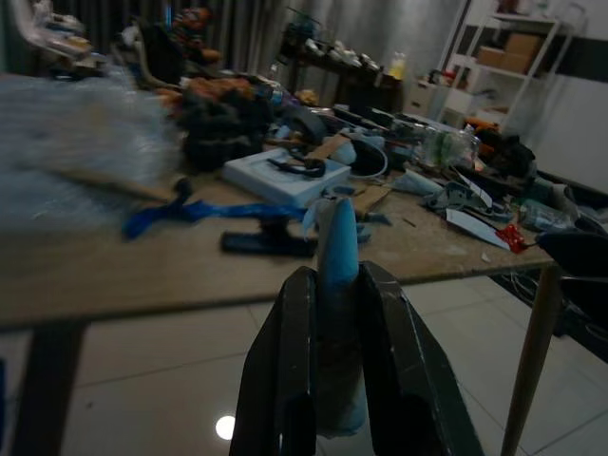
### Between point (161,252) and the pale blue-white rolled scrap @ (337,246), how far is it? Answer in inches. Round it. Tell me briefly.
12 in or so.

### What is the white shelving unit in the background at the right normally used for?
Storing things

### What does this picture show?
A dim, blurry view of a room with a wooden-topped table cluttered with tools, plastic and scraps, seen past dark gripper fingers with a light blue object between them.

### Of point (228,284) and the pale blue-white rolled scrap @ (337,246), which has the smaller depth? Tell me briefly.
The pale blue-white rolled scrap @ (337,246) is nearer the lens.

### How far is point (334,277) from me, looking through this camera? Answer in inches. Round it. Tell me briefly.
It's about 4 in away.

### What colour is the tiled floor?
White or pale grey

